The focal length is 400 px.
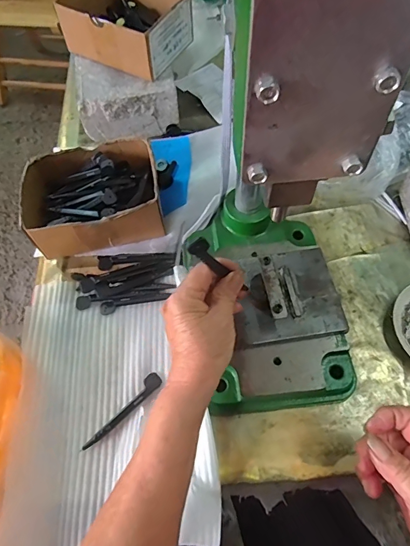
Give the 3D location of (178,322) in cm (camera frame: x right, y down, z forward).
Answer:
(-2.1, 4.0, 32.2)

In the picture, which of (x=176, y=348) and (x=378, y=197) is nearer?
(x=176, y=348)

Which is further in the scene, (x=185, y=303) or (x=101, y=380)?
(x=101, y=380)

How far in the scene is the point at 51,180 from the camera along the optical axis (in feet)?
1.694

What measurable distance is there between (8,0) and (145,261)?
1.310 metres

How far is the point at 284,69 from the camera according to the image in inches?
7.00

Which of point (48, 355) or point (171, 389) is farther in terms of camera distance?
point (48, 355)

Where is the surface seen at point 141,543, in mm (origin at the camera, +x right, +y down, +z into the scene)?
(-40, 173, 261)

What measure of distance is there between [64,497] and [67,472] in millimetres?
21

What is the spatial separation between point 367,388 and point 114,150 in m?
0.421

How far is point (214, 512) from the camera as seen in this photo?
1.165 feet

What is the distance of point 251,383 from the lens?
15.47 inches

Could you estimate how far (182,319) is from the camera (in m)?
0.321

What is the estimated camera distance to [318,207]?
0.541 meters

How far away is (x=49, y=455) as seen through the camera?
0.395 m

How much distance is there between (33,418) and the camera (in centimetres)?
41.4

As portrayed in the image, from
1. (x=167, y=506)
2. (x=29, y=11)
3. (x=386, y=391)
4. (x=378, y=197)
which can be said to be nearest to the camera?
(x=167, y=506)

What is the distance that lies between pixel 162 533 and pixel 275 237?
1.054 ft

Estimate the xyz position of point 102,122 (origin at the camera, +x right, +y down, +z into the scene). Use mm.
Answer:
(-150, -221, 575)

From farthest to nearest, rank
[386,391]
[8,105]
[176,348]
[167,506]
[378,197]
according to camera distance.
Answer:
[8,105], [378,197], [386,391], [176,348], [167,506]

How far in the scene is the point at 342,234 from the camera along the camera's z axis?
0.517m

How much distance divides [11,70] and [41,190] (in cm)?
121.1

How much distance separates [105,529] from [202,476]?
0.124m
